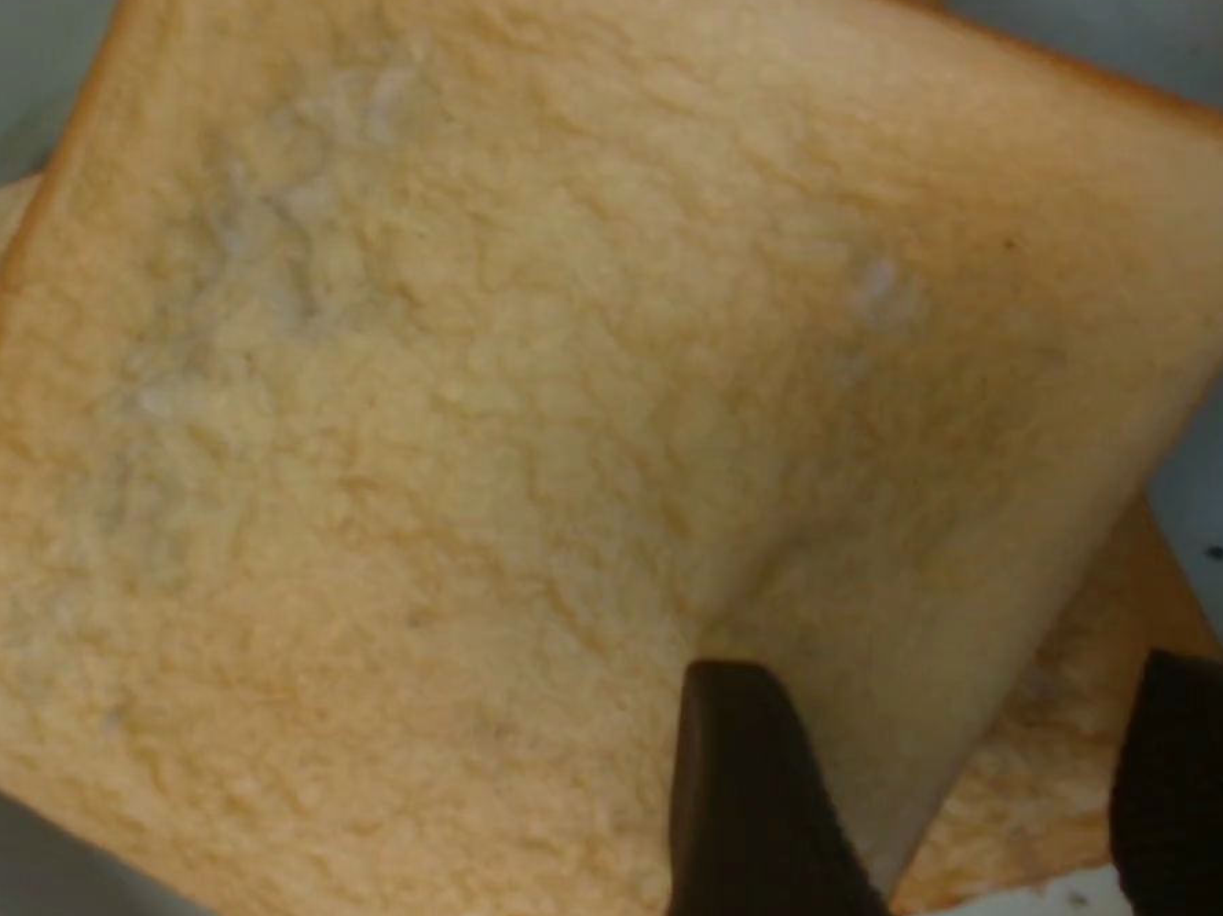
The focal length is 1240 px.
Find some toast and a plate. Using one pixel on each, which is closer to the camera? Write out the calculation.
Toast: at (688, 355), depth ~ 11.5 cm
Plate: at (1203, 15), depth ~ 14.2 cm
Comparison: 11.5 < 14.2
Closer to the camera: toast
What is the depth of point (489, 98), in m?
0.119
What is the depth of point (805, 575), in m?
0.114
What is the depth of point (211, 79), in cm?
12.3
